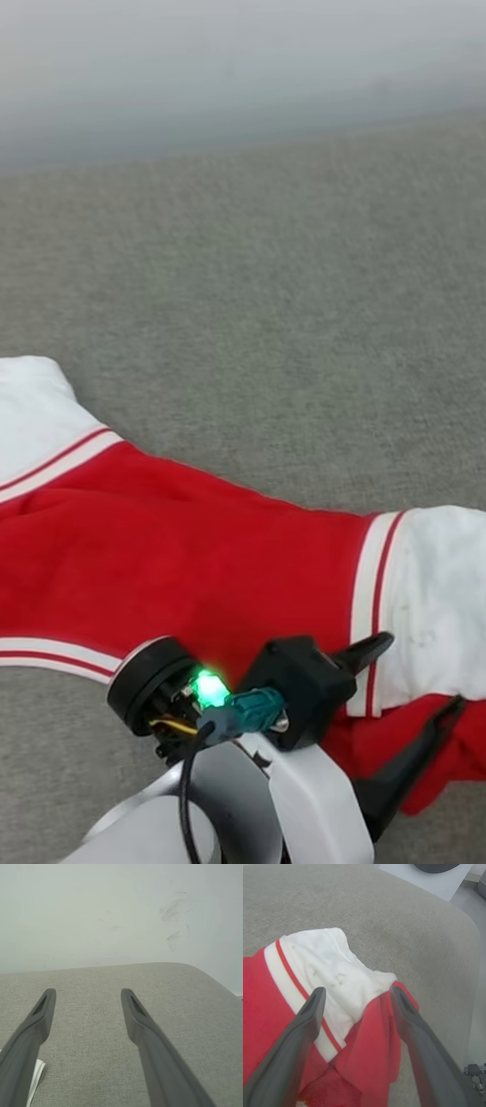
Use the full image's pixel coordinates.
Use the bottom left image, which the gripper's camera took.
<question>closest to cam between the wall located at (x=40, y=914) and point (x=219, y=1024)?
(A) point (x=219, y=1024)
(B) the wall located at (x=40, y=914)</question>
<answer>A</answer>
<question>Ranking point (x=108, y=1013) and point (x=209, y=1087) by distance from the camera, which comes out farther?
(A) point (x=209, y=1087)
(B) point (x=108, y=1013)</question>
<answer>B</answer>
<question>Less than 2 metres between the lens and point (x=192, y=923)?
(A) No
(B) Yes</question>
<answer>B</answer>
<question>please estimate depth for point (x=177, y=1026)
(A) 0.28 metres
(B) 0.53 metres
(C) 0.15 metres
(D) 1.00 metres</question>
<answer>A</answer>
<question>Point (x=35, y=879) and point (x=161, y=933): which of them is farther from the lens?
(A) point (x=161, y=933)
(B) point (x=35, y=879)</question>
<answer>A</answer>
